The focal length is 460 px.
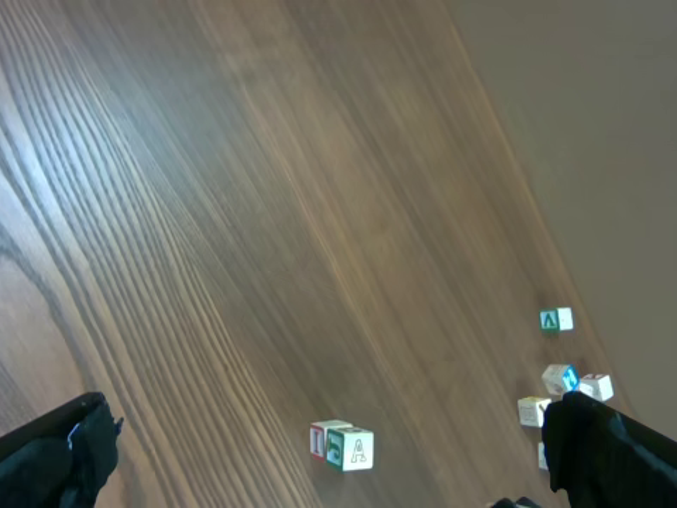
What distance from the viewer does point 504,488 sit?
0.547 m

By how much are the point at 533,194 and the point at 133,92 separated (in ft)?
1.812

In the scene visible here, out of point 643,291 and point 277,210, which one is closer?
point 277,210

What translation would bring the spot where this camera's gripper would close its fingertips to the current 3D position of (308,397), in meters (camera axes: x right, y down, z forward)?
(-0.027, 0.102, 0.339)

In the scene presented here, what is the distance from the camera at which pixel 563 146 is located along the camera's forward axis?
2.038 ft

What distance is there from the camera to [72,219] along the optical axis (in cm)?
35.5

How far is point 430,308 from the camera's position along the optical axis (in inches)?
21.06

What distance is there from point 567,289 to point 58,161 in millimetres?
666

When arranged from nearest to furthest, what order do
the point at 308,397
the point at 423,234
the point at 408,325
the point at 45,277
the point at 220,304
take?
the point at 45,277 → the point at 220,304 → the point at 308,397 → the point at 408,325 → the point at 423,234

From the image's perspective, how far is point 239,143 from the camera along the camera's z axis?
0.442m

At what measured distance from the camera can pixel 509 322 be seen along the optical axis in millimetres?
604

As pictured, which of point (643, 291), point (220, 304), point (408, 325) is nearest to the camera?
point (220, 304)

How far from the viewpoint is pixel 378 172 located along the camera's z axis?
0.529 metres

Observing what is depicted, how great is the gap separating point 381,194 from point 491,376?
0.872ft

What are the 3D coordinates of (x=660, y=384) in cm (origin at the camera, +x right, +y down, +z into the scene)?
(47.7, 19.3, 67.1)

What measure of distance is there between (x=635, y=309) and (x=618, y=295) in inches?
1.12

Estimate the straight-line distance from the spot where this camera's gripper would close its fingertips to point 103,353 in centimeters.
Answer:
31.5

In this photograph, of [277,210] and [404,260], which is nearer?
[277,210]

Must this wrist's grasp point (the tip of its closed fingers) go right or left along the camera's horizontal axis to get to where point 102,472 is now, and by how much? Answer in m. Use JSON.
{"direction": "left", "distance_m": 0.047}

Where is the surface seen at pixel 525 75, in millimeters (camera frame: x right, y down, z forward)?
(253, -241, 617)

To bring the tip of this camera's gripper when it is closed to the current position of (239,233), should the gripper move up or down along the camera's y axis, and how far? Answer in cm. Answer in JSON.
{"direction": "up", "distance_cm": 5.3}

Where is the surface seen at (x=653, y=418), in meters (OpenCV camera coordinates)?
(0.490, 0.255, 0.705)

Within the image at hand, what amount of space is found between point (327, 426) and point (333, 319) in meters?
0.104

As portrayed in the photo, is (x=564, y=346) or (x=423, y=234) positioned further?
(x=564, y=346)

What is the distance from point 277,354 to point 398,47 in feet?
1.362

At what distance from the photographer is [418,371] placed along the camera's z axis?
20.01 inches

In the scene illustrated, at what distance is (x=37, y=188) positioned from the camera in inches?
13.64
